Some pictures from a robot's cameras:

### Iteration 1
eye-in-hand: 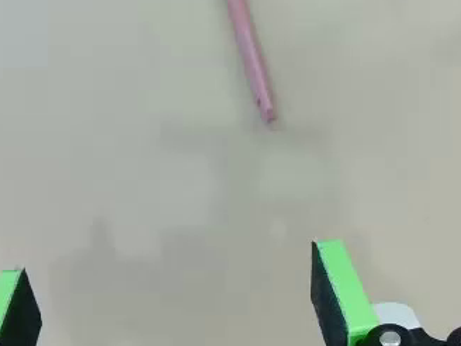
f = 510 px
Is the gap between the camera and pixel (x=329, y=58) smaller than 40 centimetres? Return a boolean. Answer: true
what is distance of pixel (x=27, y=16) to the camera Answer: 25.5 centimetres

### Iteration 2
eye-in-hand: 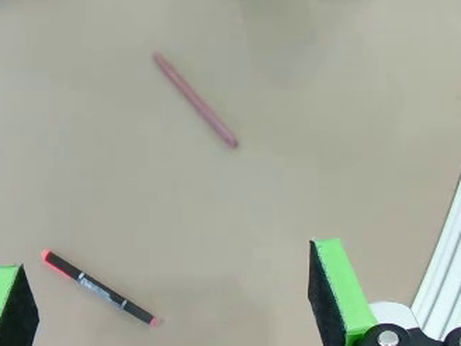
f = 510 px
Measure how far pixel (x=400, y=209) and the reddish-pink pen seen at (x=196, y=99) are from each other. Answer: 25.3 centimetres
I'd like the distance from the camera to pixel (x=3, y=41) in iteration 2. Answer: 57.1 centimetres
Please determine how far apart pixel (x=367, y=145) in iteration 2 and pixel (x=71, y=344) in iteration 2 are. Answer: 38.0 centimetres
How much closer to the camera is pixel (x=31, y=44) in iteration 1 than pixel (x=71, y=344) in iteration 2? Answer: 23.9 centimetres
